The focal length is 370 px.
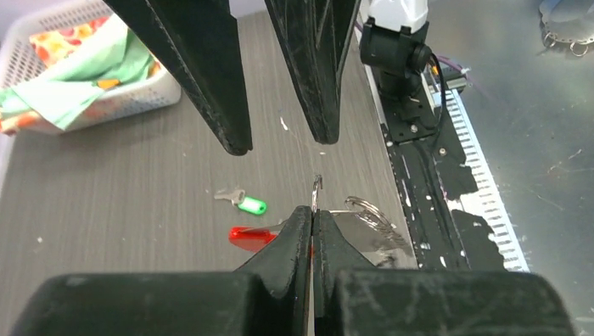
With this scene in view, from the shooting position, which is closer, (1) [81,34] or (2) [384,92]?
(2) [384,92]

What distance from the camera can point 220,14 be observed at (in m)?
0.155

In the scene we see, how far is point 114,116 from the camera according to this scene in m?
0.693

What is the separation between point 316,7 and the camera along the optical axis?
12.9 cm

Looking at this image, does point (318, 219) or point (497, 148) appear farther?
point (497, 148)

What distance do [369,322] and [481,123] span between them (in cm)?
56.7

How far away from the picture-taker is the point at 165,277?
0.035 m

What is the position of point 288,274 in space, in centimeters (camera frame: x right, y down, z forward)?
(-0.2, 2.3, 8.0)

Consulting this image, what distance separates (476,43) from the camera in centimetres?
58.7

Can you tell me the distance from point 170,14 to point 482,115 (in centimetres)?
51.6

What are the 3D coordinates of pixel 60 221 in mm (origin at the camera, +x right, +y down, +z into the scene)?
(-404, 91, 643)

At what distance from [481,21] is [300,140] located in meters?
0.367

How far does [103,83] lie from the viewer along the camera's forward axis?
0.608 metres

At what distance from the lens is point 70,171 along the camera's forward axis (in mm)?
687

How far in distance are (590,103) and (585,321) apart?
0.984ft

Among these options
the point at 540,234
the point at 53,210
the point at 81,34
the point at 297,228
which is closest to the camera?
the point at 297,228

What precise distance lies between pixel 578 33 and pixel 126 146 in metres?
0.775

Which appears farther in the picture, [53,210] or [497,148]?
[53,210]

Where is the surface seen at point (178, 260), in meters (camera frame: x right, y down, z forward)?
(-0.177, 0.140, 0.557)

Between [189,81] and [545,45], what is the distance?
2.032ft

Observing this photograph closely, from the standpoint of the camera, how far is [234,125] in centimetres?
15.1

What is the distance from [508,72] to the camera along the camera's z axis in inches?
21.66

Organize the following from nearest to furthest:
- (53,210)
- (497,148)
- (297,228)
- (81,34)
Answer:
1. (297,228)
2. (497,148)
3. (53,210)
4. (81,34)
